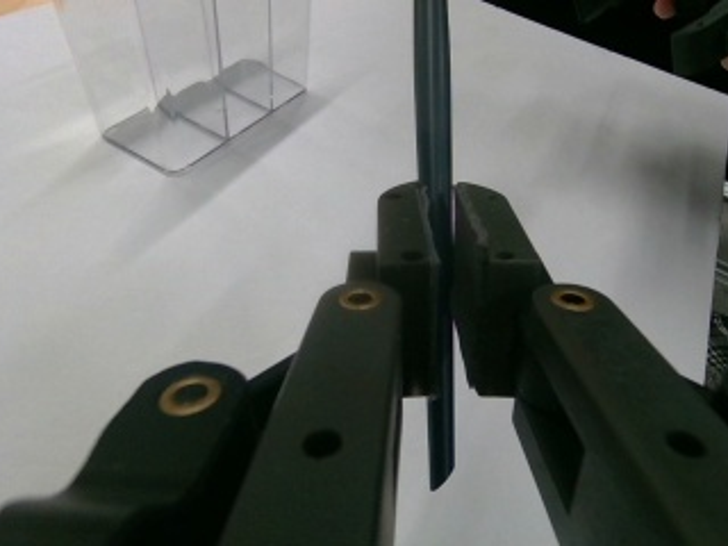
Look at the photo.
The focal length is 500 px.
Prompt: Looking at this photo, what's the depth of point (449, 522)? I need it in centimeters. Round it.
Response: 18 cm.

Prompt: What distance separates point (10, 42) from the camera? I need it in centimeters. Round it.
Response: The depth is 35 cm.

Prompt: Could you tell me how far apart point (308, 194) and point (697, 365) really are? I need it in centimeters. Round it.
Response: About 23 cm.

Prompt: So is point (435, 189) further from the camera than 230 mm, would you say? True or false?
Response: false

